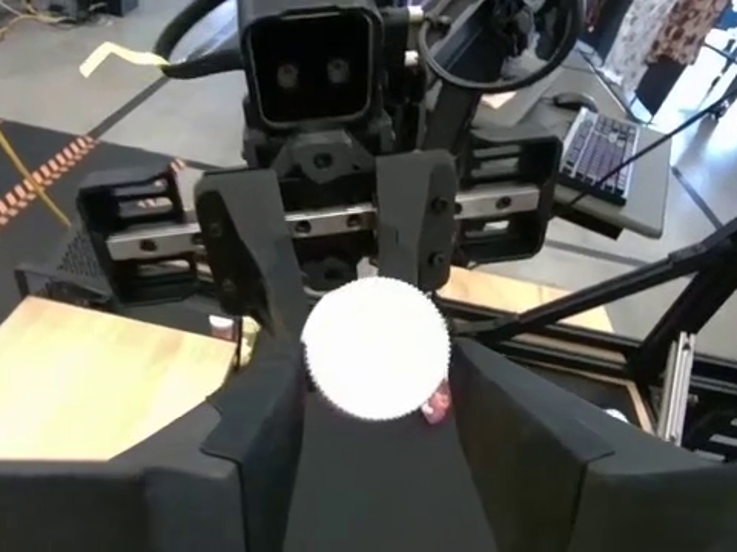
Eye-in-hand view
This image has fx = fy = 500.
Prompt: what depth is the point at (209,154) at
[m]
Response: Roughly 2.592 m.

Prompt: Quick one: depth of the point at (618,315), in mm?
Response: I'd estimate 1905 mm.

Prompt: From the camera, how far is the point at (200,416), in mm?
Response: Approximately 69 mm.

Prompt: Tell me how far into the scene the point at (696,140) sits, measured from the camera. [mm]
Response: 4188 mm or so.

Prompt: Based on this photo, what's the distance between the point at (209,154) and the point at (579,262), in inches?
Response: Estimated: 77.6 in.

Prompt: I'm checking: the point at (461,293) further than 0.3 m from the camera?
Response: Yes.

